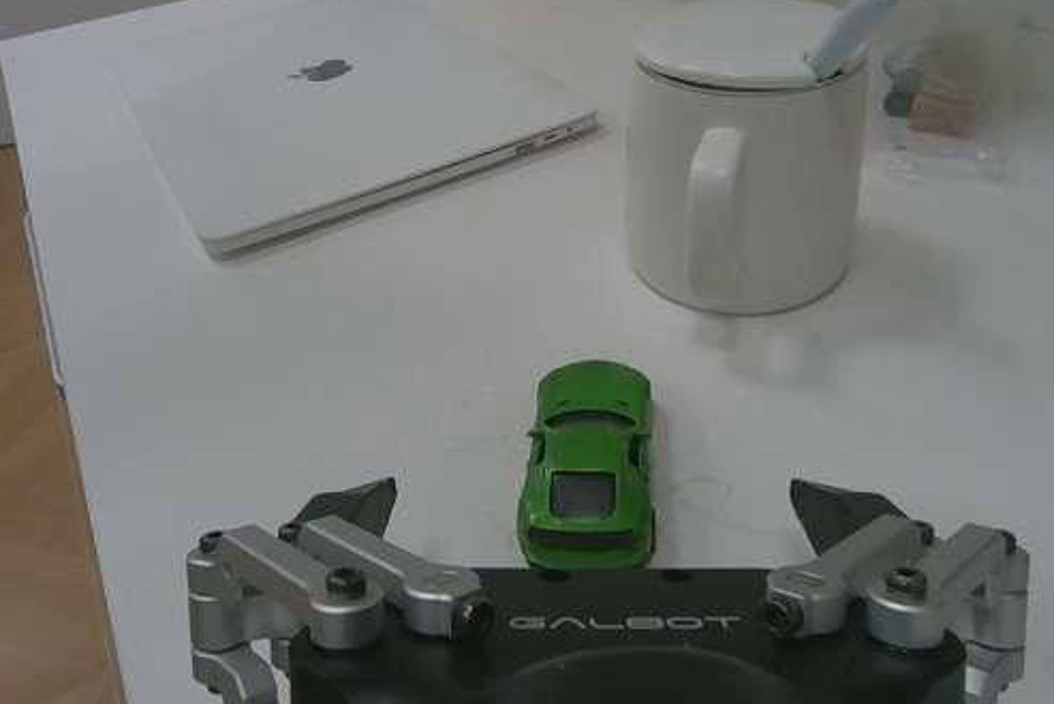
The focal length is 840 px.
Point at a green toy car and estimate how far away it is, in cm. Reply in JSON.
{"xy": [586, 516], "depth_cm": 22.0}
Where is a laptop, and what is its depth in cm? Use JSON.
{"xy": [311, 114], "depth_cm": 45.2}
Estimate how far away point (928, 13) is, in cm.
53.5
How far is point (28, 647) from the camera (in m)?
1.021
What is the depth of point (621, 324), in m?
0.313
